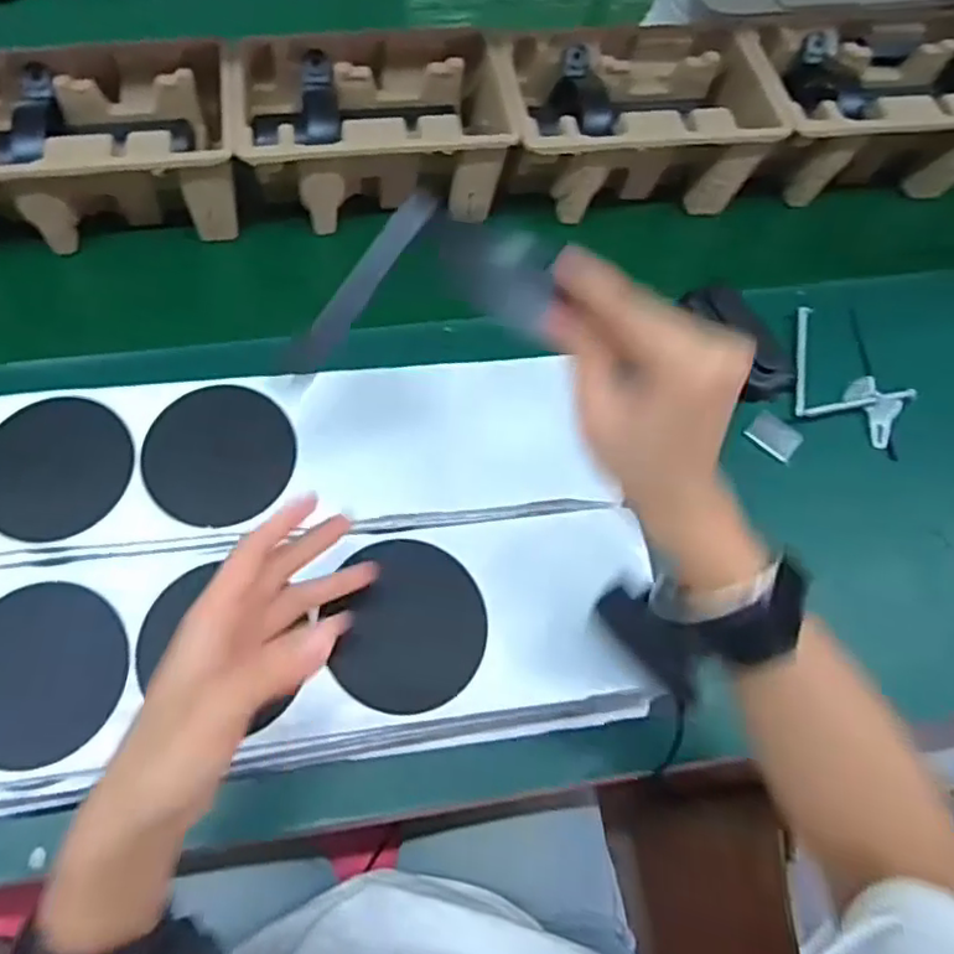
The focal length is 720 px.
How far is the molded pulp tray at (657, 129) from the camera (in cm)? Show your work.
Edge pixels: (515, 125), (791, 125)
Physical size ≈ 25.1 cm
Size in the image = 791 − 515 = 276 px
Distance = focal length × physical size / size in the image = 720 × 25.1 / 276 = 65.5 cm
